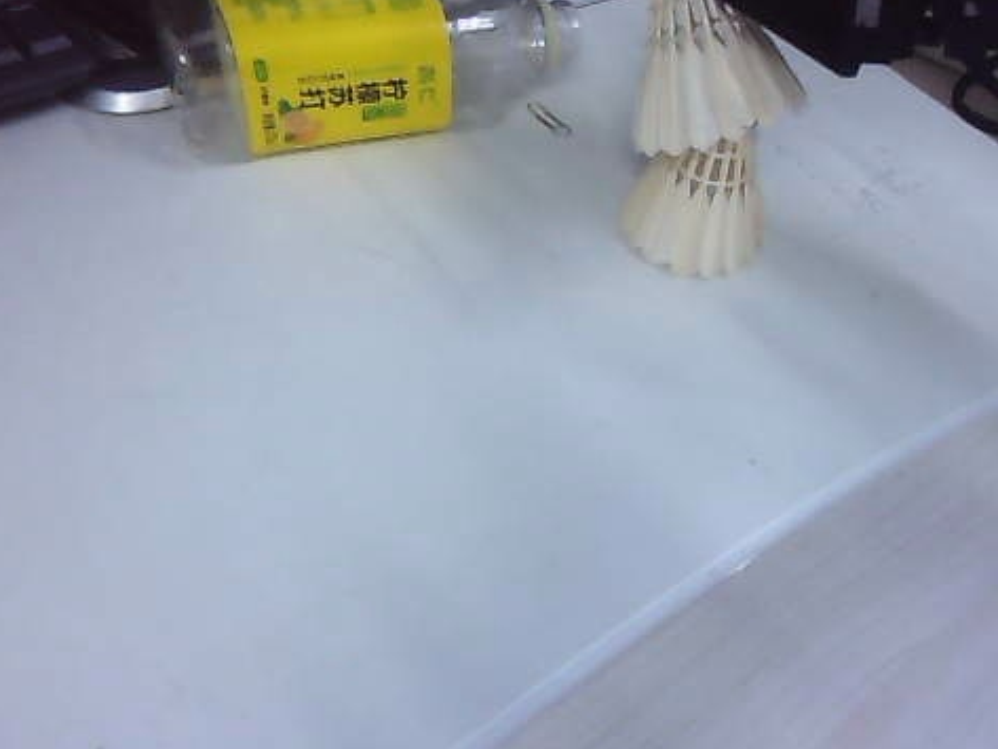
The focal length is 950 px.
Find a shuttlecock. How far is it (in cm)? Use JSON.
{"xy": [691, 214], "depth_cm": 37.7}
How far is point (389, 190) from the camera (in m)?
0.398
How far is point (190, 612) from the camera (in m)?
0.274
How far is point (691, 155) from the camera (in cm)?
36.3
